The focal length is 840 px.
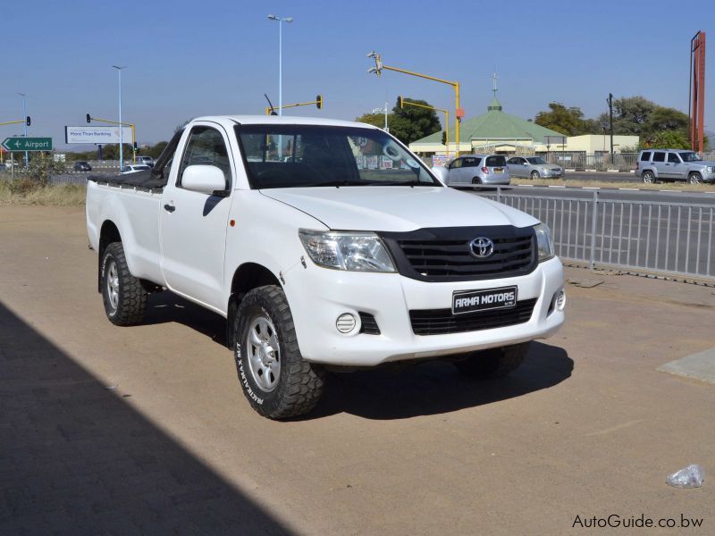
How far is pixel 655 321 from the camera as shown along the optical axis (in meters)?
8.41

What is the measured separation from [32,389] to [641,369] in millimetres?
4582

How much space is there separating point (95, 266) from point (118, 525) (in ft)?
30.2

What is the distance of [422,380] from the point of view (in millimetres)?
6371

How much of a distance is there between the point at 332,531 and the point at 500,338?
188 centimetres

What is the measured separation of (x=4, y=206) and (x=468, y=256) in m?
25.4

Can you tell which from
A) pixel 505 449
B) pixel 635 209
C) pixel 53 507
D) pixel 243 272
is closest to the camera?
pixel 53 507

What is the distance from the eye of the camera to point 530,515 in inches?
156

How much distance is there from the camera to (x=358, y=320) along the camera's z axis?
15.8 ft

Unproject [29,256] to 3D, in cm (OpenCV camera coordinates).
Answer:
(-538, -18, 1381)

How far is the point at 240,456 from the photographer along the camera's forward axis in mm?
4719

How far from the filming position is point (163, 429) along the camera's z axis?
518 centimetres

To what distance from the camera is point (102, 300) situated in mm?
9617

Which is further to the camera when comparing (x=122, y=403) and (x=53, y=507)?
(x=122, y=403)

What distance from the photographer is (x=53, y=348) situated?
7.27 m

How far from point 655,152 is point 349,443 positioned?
42531 millimetres

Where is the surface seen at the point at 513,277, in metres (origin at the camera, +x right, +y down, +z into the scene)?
(0.97, 0.06, 5.25)

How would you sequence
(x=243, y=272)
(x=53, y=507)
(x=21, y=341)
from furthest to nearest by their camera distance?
(x=21, y=341)
(x=243, y=272)
(x=53, y=507)

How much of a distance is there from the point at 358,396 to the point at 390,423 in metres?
0.65

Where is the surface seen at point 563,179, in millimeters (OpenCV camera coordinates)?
(11884, -5130, 48500)

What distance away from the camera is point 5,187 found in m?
31.6

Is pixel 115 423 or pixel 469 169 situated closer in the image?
pixel 115 423

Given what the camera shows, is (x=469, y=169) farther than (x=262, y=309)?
Yes
